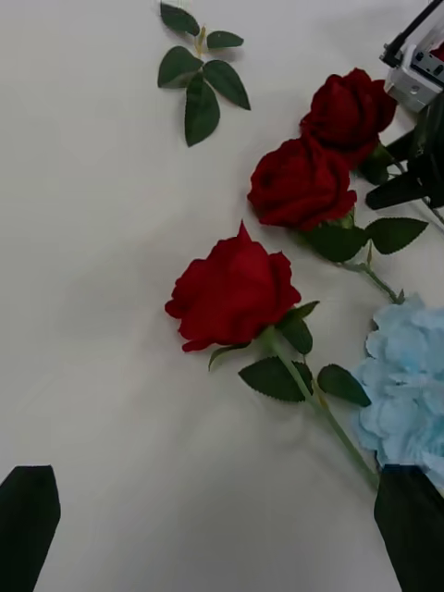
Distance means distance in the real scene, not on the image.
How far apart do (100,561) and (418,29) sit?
0.447m

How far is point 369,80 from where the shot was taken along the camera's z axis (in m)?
0.343

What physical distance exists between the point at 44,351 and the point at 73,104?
19.2cm

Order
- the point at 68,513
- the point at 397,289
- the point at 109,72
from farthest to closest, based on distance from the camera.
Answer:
the point at 397,289 > the point at 109,72 > the point at 68,513

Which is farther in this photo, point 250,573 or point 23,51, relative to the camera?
point 23,51

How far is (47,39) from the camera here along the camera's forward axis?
28.5cm

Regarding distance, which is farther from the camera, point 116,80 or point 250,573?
point 116,80

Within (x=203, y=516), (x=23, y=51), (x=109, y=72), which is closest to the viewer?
(x=203, y=516)

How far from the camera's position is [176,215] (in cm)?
28.7

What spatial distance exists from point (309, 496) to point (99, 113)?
33.4cm

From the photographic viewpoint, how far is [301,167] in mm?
277

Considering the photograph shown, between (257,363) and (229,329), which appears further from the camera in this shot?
(257,363)

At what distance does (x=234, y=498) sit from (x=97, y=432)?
0.101 metres

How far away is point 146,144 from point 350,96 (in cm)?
19.7

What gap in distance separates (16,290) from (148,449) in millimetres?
127

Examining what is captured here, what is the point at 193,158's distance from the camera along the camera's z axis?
1.027 ft

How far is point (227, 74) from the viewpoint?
0.354 metres

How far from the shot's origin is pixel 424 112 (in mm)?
341

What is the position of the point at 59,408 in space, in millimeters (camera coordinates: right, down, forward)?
(-94, 66, 211)

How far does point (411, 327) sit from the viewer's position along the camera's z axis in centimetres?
29.2

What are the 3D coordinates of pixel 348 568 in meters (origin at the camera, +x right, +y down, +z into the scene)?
(0.093, 0.197, 0.259)

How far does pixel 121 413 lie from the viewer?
0.738 feet

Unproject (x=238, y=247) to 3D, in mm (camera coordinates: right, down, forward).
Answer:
(11, -29, 215)
